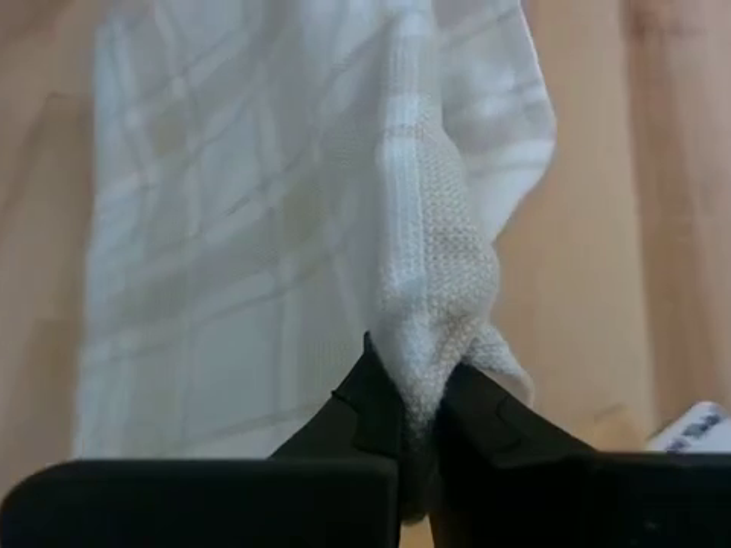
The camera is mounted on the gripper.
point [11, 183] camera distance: 27 cm
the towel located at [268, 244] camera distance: 22 cm
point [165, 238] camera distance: 24 cm
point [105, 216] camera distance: 25 cm
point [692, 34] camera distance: 25 cm
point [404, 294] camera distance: 9 cm
